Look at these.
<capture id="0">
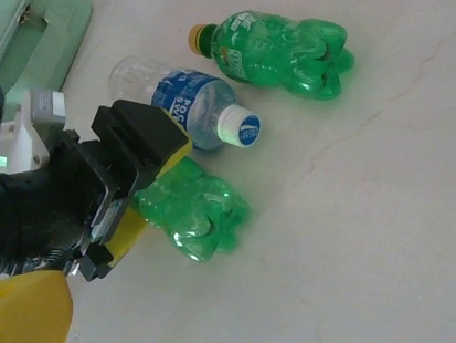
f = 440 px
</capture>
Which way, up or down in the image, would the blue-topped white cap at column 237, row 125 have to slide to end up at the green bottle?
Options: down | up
up

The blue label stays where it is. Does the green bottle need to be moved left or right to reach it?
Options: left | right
left

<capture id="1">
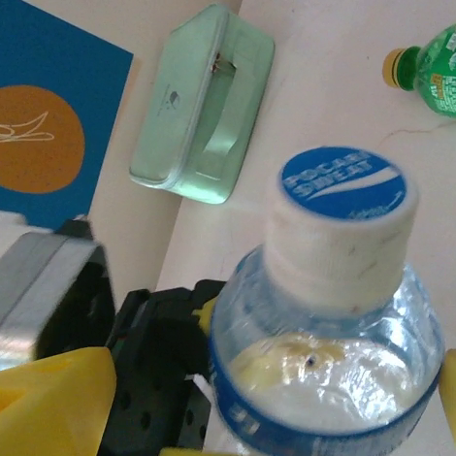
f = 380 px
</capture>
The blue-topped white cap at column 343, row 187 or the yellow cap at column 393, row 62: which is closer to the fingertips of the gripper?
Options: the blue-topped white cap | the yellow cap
the blue-topped white cap

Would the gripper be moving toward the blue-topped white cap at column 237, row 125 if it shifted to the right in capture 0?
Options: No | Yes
No

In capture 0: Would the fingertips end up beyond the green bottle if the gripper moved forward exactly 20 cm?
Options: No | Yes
No

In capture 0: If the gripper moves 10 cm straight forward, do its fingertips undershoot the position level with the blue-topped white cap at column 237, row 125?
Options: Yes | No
Yes

